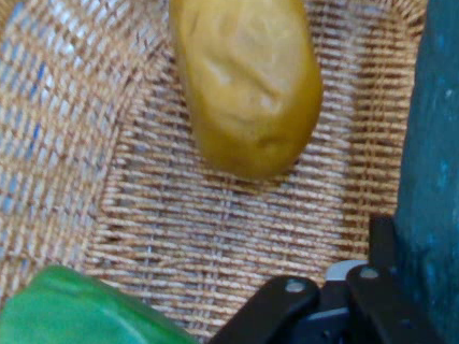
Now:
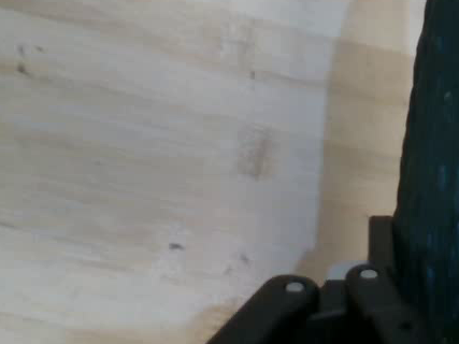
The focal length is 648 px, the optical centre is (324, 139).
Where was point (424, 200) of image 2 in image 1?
moved
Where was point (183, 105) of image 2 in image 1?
out of view
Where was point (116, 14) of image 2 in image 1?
out of view
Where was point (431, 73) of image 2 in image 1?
moved
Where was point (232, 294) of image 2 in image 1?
out of view
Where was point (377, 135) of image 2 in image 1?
out of view
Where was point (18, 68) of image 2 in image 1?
out of view
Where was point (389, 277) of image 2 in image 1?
on the gripper
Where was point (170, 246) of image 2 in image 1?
out of view
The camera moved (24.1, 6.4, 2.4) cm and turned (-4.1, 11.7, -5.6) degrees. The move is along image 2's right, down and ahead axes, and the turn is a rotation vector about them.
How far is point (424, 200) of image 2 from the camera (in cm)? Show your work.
Match in image 1: it moved, so can't triangulate
Depth: about 15.9 cm
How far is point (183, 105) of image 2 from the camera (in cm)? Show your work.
Match in image 1: out of view, so can't triangulate
Depth: about 27.8 cm
